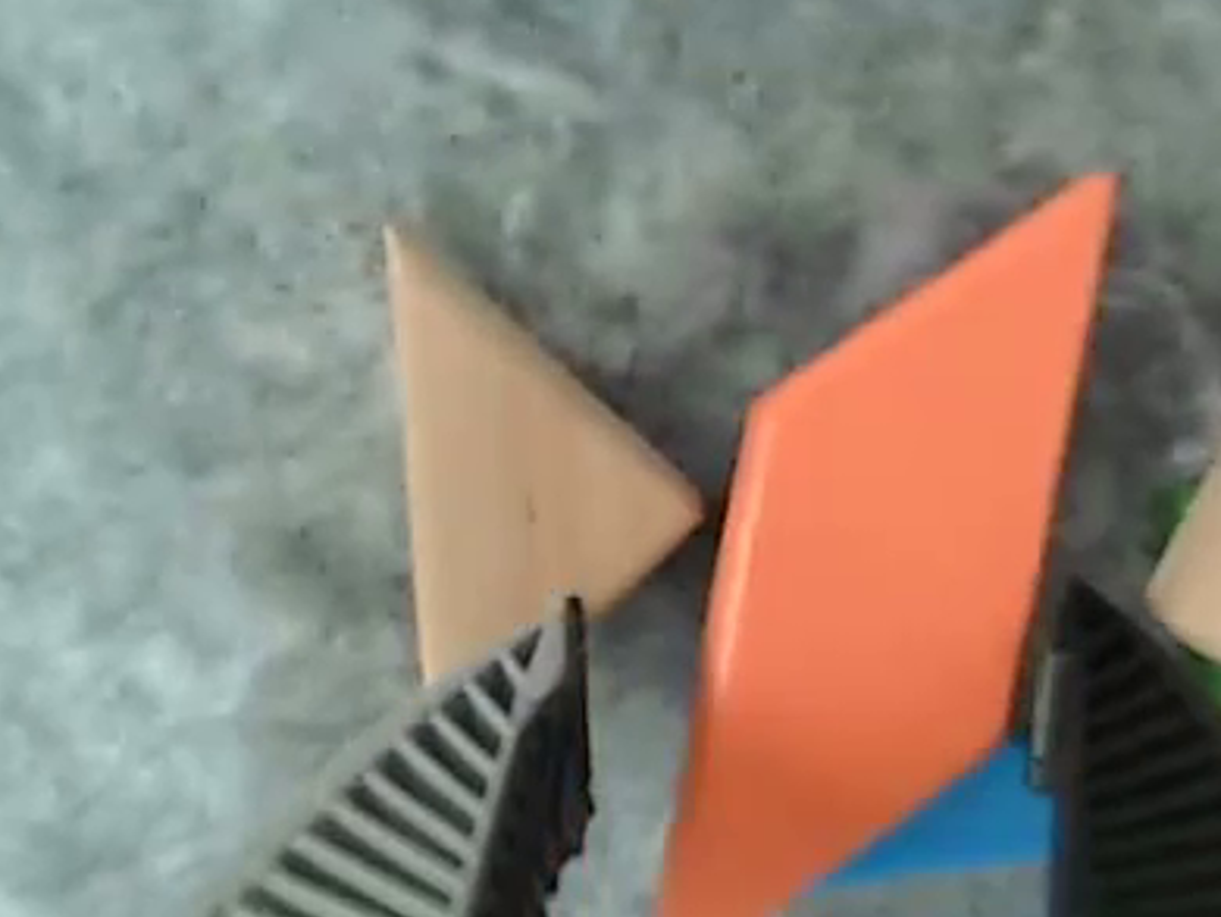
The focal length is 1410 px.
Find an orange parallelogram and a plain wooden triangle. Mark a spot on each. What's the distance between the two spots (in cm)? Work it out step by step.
Orange parallelogram: at (881, 571), depth ≈ 11.4 cm
Plain wooden triangle: at (505, 477), depth ≈ 12.0 cm
Gap across the image ≈ 3.2 cm
Depth gap = 12.0 - 11.4 = 0.6 cm
Distance = √(gap across the image² + depth gap²) = √(3.2² + 0.6²) = 3.3 cm
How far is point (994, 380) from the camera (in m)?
0.111
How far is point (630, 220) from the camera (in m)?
0.124
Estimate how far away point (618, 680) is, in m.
0.133
